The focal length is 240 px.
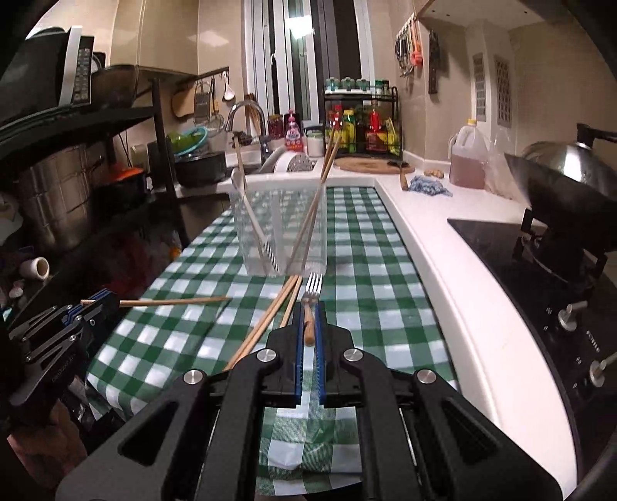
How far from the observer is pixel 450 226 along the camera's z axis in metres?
0.409

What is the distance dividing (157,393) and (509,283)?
471 mm

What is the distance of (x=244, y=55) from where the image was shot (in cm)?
104.0

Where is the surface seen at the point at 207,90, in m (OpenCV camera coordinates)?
(-0.626, -1.009, 1.123)

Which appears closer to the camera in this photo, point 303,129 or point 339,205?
point 339,205

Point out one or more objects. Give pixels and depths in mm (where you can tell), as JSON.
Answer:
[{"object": "blue rag", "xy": [428, 185], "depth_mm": 591}, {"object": "hob", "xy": [540, 270]}, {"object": "worktop", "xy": [436, 247], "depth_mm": 343}]

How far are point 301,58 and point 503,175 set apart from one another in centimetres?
127.3

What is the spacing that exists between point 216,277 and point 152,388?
0.755 ft

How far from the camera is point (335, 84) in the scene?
3.205ft

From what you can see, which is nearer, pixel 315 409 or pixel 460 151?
pixel 315 409

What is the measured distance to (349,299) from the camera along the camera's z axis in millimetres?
337

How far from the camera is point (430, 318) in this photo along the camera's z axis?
285 millimetres

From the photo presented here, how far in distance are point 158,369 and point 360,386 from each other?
0.283 meters

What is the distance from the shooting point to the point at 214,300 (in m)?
0.345

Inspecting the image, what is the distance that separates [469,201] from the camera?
546mm

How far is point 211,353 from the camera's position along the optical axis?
0.261 meters

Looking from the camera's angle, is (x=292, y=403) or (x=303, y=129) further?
(x=303, y=129)

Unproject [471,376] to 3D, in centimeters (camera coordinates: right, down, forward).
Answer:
(15.2, 11.6, 16.0)
